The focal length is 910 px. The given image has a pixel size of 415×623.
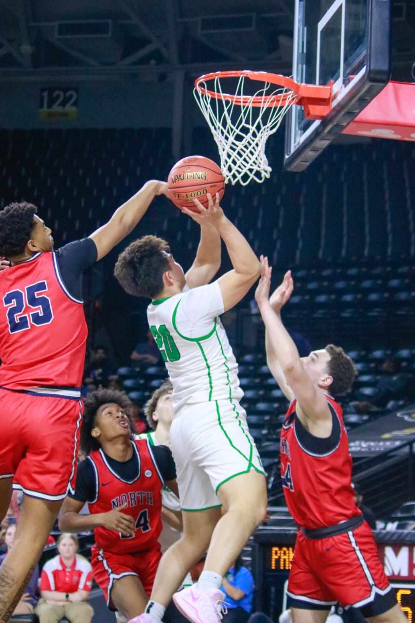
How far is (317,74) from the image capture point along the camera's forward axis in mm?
6494

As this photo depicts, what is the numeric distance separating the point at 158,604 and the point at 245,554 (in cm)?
597

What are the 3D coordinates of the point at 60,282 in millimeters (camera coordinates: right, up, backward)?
(-766, 152, -4766)

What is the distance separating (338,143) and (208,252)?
1549 cm

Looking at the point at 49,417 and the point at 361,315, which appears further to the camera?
the point at 361,315

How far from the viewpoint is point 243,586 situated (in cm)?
902

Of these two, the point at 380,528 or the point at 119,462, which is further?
the point at 380,528

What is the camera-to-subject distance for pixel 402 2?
1757 centimetres

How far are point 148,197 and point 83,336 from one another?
0.89m

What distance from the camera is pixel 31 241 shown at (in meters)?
4.91

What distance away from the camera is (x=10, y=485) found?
468 cm

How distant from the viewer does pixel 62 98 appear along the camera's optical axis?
21.1 m

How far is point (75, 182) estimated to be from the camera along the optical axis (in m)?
20.6

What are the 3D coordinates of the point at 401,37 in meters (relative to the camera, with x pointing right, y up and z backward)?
(3.89, 5.51, -18.31)

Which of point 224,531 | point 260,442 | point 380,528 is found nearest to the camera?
point 224,531

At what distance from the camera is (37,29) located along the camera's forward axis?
2000 centimetres

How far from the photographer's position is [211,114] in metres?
6.39

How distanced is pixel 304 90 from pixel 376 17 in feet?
2.95

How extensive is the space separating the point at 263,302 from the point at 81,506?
1861 millimetres

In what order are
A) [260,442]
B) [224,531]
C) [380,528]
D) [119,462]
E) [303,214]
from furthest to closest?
1. [303,214]
2. [260,442]
3. [380,528]
4. [119,462]
5. [224,531]

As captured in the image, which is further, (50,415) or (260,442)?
(260,442)

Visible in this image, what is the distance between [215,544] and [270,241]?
14.2m

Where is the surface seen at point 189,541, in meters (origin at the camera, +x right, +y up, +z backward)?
(-0.10, -1.24, -4.93)
